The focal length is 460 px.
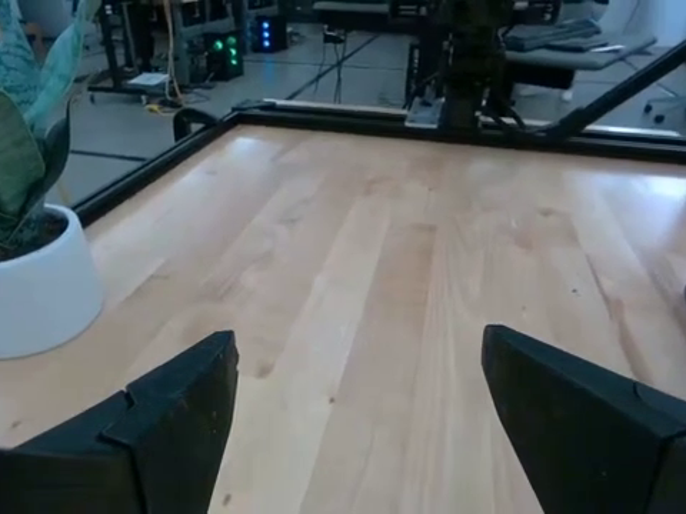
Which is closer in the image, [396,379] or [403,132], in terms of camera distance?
[396,379]

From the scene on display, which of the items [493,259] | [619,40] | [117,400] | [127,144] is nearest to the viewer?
[117,400]

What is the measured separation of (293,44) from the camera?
6035 millimetres

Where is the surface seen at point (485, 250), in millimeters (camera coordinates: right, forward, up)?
(134, 448, 6)

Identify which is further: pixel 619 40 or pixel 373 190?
pixel 619 40

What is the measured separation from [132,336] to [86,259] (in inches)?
2.66

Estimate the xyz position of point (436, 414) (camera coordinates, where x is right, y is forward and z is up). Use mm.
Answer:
(56, 279, -95)

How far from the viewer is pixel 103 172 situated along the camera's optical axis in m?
2.789

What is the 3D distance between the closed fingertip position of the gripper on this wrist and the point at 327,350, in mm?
217

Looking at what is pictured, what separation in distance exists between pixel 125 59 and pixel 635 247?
5.014 m

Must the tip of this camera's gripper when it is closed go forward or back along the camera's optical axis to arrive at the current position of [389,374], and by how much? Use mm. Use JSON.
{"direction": "forward", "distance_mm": 195}

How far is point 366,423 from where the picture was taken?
27.1 cm

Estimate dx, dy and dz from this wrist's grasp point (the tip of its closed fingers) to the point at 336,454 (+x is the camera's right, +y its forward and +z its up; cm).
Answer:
(-0.7, 14.2, -8.8)

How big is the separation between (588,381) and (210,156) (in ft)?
2.072

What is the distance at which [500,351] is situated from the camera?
0.323ft

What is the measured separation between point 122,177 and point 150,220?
0.095 meters

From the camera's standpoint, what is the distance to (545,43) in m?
1.103

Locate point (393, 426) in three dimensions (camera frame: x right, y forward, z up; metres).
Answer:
(0.029, 0.270, -0.099)

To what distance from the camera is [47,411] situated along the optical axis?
0.263m

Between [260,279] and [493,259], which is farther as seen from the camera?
[493,259]

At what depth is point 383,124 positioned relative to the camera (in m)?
0.738

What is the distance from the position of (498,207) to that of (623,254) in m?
0.132

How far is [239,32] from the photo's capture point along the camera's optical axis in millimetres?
5111

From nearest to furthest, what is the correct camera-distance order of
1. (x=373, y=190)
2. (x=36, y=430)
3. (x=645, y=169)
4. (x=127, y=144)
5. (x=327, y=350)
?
(x=36, y=430), (x=327, y=350), (x=373, y=190), (x=645, y=169), (x=127, y=144)

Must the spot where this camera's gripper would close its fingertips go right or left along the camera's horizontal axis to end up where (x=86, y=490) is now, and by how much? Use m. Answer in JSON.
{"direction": "left", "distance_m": 0.031}

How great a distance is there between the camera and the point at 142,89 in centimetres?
412.2

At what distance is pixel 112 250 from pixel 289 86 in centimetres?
465.3
